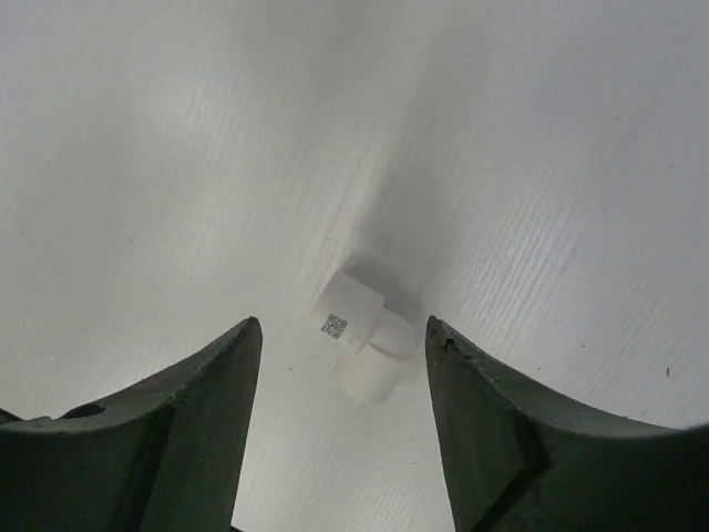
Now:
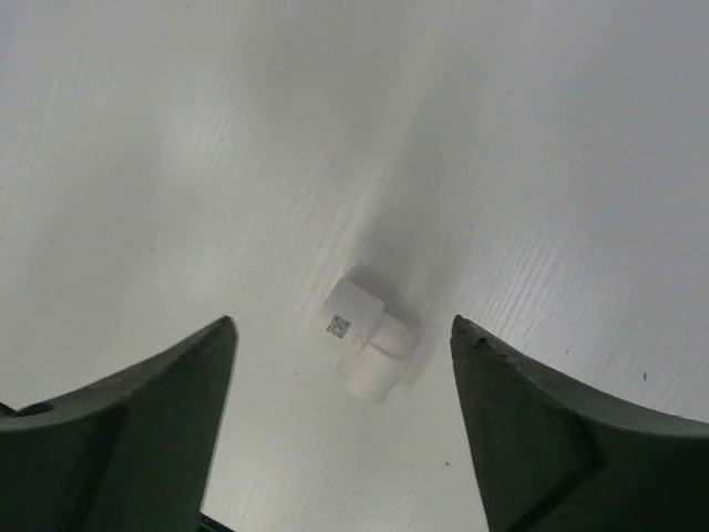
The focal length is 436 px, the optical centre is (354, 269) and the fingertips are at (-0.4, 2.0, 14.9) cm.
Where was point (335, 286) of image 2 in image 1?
[330, 280]
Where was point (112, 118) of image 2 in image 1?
[76, 89]
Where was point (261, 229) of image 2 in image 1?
[249, 216]
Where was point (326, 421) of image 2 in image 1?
[323, 420]
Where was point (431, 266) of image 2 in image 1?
[435, 256]
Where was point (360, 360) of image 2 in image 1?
[358, 361]
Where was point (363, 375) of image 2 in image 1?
[361, 376]
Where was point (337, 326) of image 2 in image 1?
[332, 326]
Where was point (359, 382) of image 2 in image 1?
[357, 384]
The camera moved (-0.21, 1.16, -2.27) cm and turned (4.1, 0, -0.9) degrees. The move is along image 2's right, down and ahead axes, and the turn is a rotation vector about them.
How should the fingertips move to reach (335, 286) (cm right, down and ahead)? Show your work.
In image 1: (330, 280)
Lens distortion: small
Without the rotation = (330, 280) rotated by (-4.1, 0, 0.9) degrees = (329, 311)
Parallax in y = 311 - 286 = 25 px
Pixels from centre = 311 - 269 = 42 px
Depth = (focal length · move down - pixels from centre · move ahead) / parallax = (436 · 1.16 - 42 · (-2.27)) / 25 = (505.76 - (-95.34)) / 25 = 601.1 / 25 = 24.0 cm
Right of the camera = (x - centre x) · depth / focal length = (335 - 354) · 24.0 / 436 = -1.0 cm
Down from the camera = (y - centre y) · depth / focal length = (286 - 269) · 24.0 / 436 = 0.9 cm
Offset = (right, down, depth) - fingertips = (-1.0, 0.9, 24.0) - (-0.4, 2.0, 14.9) = (-0.6, -1.1, 9.1) cm
Would the fingertips close on that exact spot? no
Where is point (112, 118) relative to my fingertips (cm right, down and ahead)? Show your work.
In image 1: (76, 89)
Lens distortion: small
Without the rotation = (76, 89) rotated by (-4.1, 0, 0.9) degrees = (86, 120)
Parallax in x = 86 - 112 = -26 px
Pixels from centre = 86 - 354 = -268 px
Depth = (focal length · move right - pixels from centre · move ahead) / parallax = (436 · (-0.21) - (-268) · (-2.27)) / (-26) = (-91.56 - 608.36) / (-26) = -699.92 / (-26) = 26.9 cm
Right of the camera ≈ -15.1 cm
Down from the camera ≈ -9.5 cm
Offset = (right, down, depth) - fingertips = (-15.1, -9.5, 26.9) - (-0.4, 2.0, 14.9) = (-14.7, -11.5, 12.0) cm
Would the fingertips close on that exact spot? no
